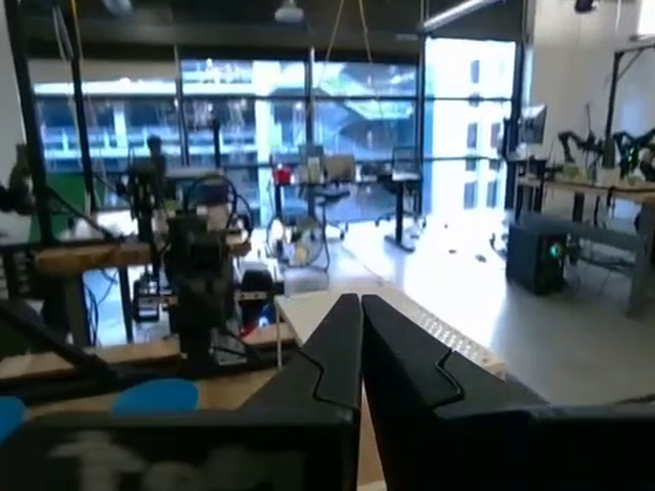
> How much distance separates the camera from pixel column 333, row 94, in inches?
191.6
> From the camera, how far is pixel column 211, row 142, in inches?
181.8
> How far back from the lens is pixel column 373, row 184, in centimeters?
513.6
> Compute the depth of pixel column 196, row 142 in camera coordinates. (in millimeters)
4574
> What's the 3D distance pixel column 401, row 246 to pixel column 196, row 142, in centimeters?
245.9
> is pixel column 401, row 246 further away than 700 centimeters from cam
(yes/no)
no
